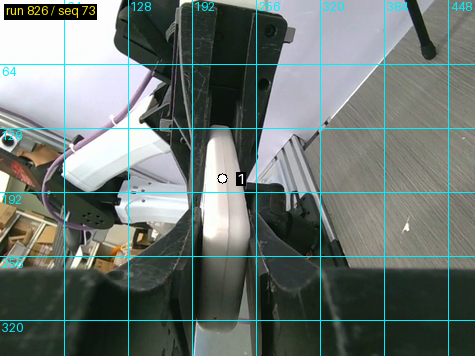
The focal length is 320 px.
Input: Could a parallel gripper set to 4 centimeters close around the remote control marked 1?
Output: yes
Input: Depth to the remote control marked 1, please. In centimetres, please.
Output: 13.8 centimeters
